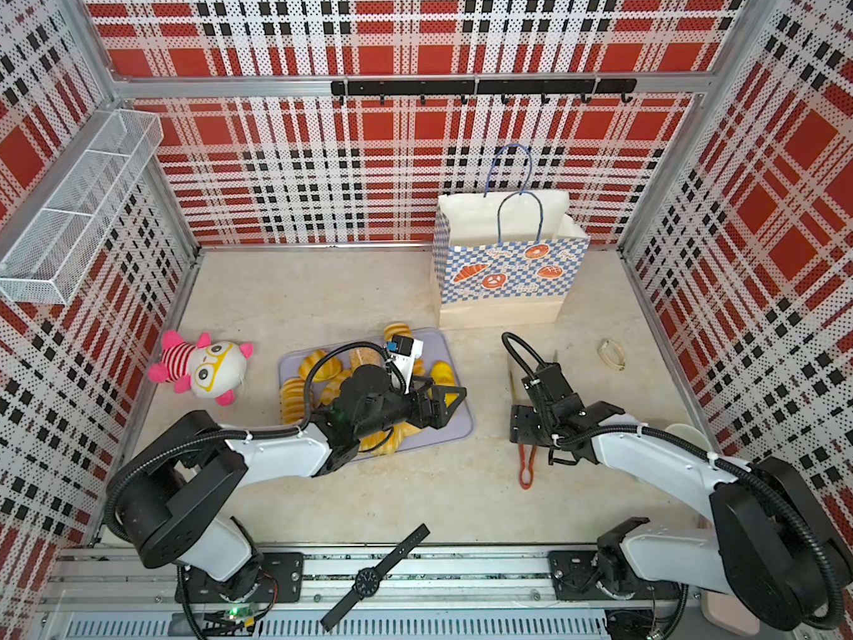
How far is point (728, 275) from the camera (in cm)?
90.4
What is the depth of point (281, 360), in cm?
100.5
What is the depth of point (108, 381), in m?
0.919
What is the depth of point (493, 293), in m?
0.989
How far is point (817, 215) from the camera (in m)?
0.717
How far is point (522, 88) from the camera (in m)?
0.926
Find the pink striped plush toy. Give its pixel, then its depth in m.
(206, 367), 0.917 m
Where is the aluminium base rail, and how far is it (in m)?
(446, 601), 0.734 m
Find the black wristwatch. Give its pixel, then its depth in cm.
(368, 581), 74.0 cm
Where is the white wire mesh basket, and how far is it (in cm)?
(47, 263), 69.2 cm
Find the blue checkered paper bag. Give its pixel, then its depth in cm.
(506, 252), 88.8 cm
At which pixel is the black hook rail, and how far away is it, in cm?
(421, 88), 89.1 cm
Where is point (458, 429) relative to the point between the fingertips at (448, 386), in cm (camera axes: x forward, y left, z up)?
8.6, -3.2, -10.2
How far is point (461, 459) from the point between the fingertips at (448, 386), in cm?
16.3
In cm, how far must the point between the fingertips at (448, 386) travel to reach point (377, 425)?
16.6
